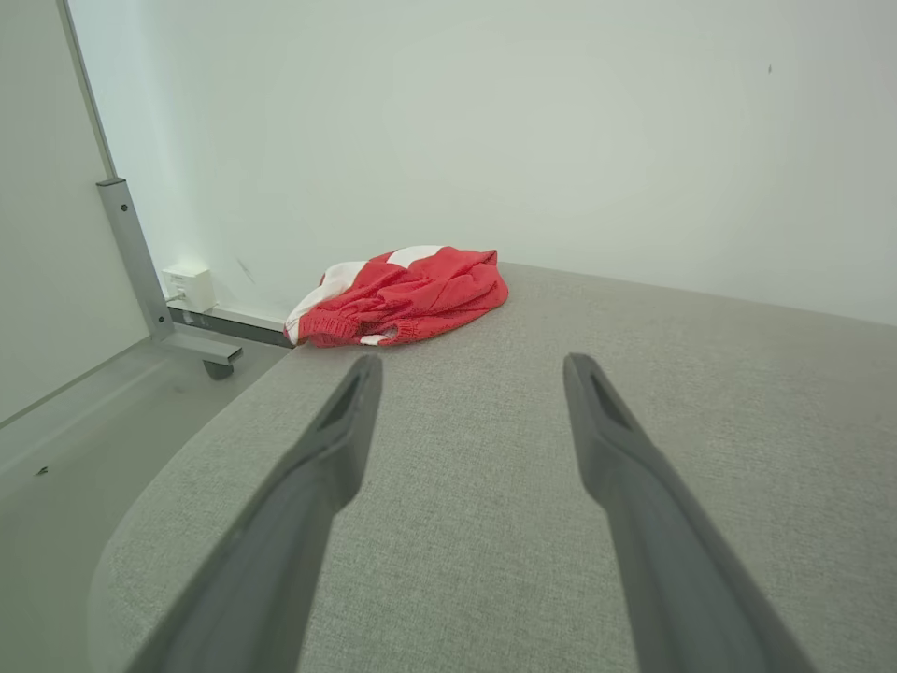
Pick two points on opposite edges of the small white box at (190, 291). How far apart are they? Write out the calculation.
True size ≈ 10.1 cm
Opposite edges: (184, 265), (195, 311)
Apparent size = sqrt((195 - 184)^2 + (311 - 265)^2) = 47 px
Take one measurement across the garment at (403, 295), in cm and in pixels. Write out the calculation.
True size ≈ 20.8 cm
Opposite edges: (286, 323), (499, 274)
Apparent size = sqrt((499 - 286)^2 + (323 - 274)^2) = 219 px
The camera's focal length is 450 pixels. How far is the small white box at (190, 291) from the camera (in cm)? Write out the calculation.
Depth = focal length * true size / apparent size = 450 * 10.1 / 47 = 96.7 cm
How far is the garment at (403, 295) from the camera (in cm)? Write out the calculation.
Depth = focal length * true size / apparent size = 450 * 20.8 / 219 = 42.7 cm
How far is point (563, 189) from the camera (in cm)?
67.4
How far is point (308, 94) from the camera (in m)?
0.725
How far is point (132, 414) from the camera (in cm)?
90.3
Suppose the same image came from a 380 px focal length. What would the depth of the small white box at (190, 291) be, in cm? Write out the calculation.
Depth = focal length * true size / apparent size = 380 * 10.1 / 47 = 81.7 cm
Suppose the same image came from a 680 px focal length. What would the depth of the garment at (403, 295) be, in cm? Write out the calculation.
Depth = focal length * true size / apparent size = 680 * 20.8 / 219 = 64.6 cm
